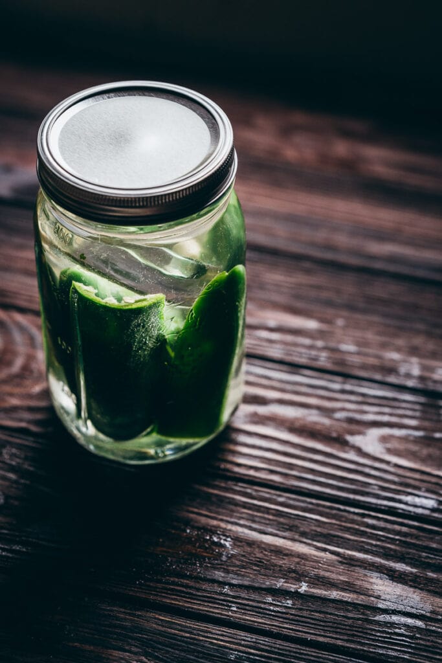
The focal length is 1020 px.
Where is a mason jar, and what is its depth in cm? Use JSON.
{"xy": [141, 269], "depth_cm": 38.9}
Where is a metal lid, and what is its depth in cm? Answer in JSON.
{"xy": [136, 153], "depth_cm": 37.6}
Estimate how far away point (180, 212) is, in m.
0.366
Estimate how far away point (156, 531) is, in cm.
42.9
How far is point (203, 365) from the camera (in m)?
0.413
